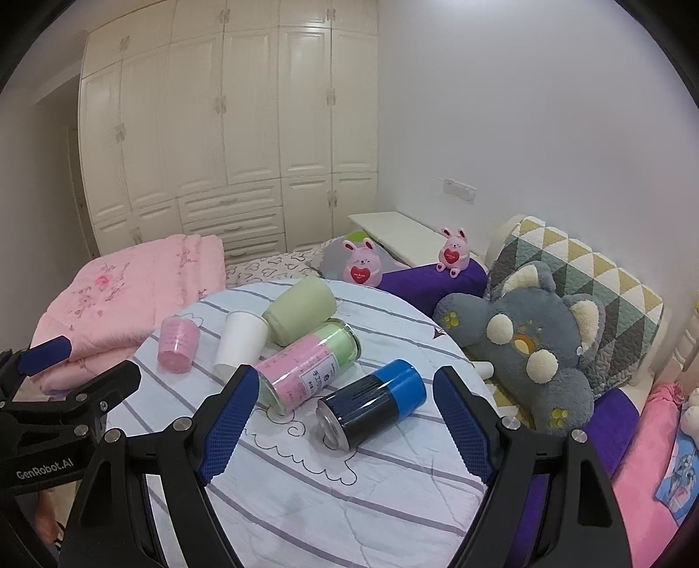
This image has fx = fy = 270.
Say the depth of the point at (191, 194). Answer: The point at (191, 194) appears at a camera distance of 161.6 cm.
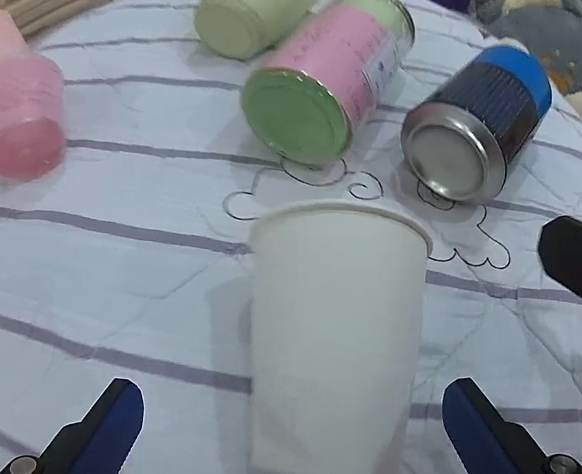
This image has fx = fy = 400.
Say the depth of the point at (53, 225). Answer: The point at (53, 225) appears at a camera distance of 20.5 cm.
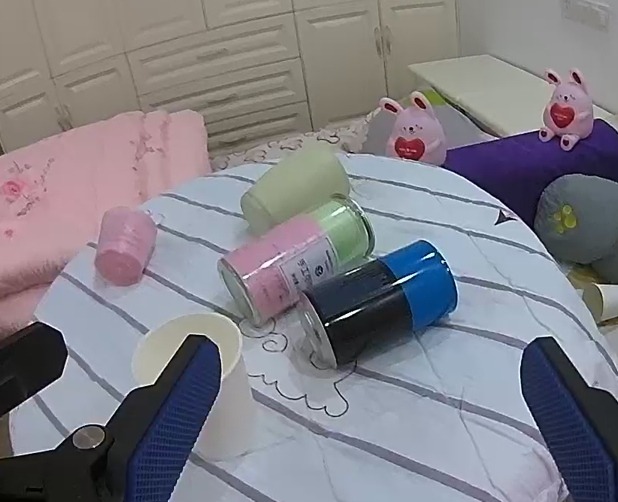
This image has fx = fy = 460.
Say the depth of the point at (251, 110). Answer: The point at (251, 110) appears at a camera distance of 212.2 cm.
